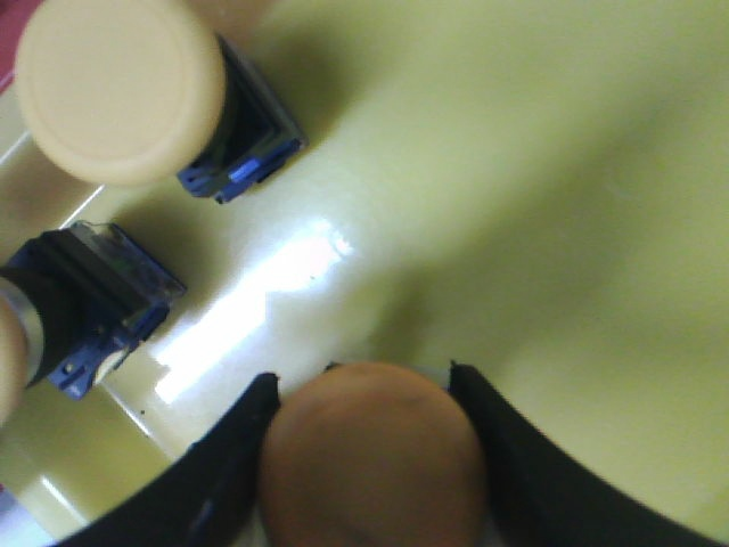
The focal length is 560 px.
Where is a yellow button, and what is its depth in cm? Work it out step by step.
Position in the image: (120, 79)
Opposite edges: (17, 92), (223, 92)
Size in pixels = 223 - 17 = 206 px
Actual size ~ 3.8 cm
Distance = focal length * actual size / size in pixels = 560 * 3.8 / 206 = 10.3 cm
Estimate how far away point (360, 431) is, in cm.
8.8
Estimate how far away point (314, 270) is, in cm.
17.7
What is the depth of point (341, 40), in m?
0.170
